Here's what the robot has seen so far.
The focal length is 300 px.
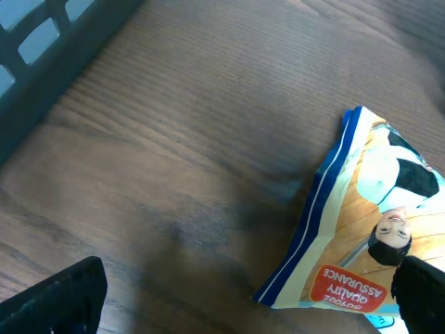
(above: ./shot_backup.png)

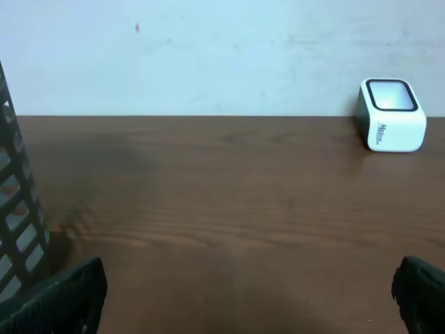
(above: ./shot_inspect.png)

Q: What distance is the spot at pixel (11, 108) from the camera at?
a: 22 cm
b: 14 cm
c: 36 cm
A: a
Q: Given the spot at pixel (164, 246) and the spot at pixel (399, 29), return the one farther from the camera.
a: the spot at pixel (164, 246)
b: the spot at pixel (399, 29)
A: b
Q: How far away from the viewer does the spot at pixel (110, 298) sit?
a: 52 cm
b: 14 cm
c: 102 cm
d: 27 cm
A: d
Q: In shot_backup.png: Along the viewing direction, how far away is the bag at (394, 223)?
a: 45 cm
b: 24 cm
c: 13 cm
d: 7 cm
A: c
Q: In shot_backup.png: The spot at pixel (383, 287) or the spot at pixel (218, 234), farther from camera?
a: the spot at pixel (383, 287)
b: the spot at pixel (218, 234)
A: b
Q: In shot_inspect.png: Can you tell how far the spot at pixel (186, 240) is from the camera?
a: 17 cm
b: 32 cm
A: b
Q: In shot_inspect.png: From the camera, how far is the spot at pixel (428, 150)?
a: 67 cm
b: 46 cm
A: b
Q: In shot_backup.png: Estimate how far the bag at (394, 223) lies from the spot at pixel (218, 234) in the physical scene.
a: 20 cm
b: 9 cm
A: b
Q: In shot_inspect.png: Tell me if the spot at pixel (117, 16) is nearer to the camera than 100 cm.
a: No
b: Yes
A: b
